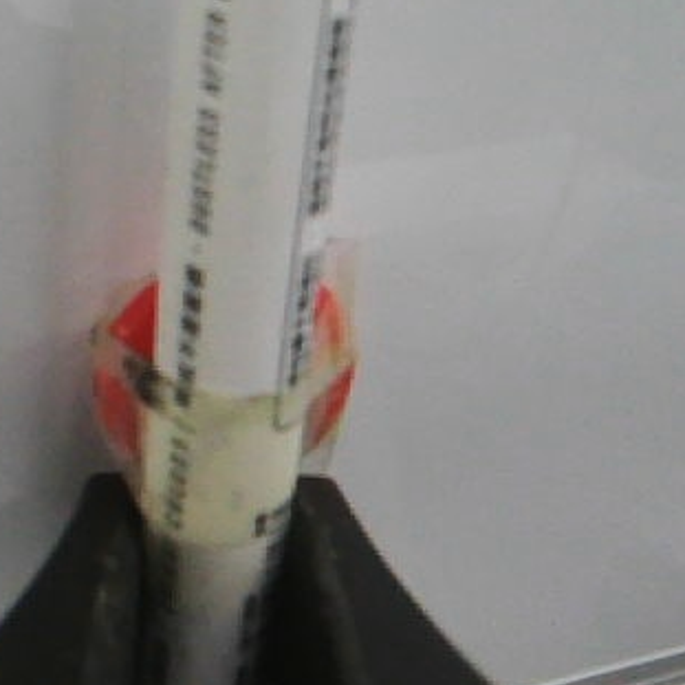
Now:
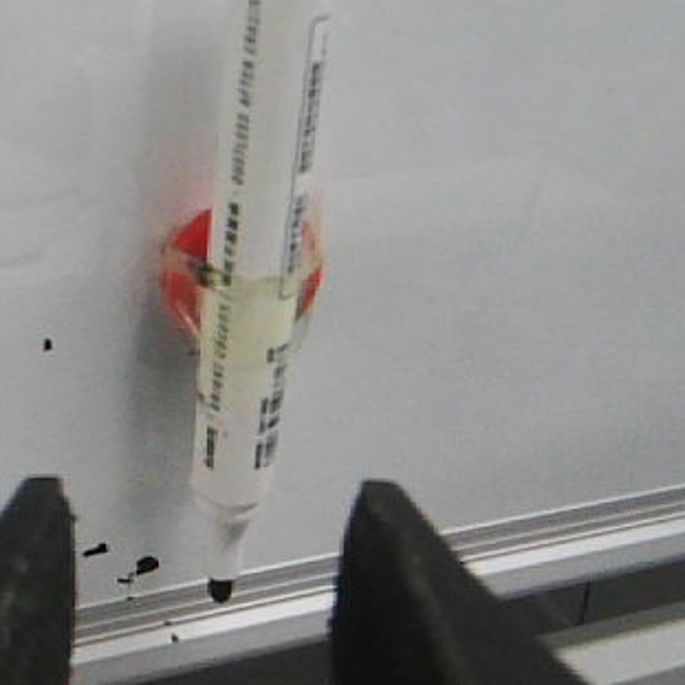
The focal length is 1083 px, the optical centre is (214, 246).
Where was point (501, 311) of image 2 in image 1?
[601, 397]
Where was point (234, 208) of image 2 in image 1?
[195, 275]
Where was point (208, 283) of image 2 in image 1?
[154, 400]
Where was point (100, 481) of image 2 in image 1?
hidden
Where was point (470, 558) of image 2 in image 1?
out of view
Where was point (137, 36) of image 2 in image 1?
out of view
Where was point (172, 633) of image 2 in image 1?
out of view
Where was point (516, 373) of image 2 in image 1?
[618, 480]
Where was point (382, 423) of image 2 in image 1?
[426, 556]
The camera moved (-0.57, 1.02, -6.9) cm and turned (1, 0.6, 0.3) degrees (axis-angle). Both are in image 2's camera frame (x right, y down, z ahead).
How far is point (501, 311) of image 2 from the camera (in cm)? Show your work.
Same point in image 1: (601, 397)
Lens distortion: small
With the camera's turn undone = (601, 397) rotated by (-1, -0.6, -0.3) degrees = (590, 414)
Parallax in y = 414 - 311 = 103 px
Pixels from centre = 414 - 246 = 168 px
Depth = (focal length * move down - pixels from centre * move ahead) / parallax = (1083 * 1.02 - 168 * (-6.9)) / 103 = (1104.66 - (-1159.2)) / 103 = 2263.86 / 103 = 22.0 cm
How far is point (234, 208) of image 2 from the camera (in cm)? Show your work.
Same point in image 1: (195, 275)
Lens distortion: small
With the camera's turn undone = (195, 275) rotated by (-1, -0.6, -0.3) degrees = (184, 294)
Parallax in y = 294 - 208 = 86 px
Pixels from centre = 294 - 246 = 48 px
Depth = (focal length * move down - pixels from centre * move ahead) / parallax = (1083 * 1.02 - 48 * (-6.9)) / 86 = (1104.66 - (-331.2)) / 86 = 1435.86 / 86 = 16.7 cm
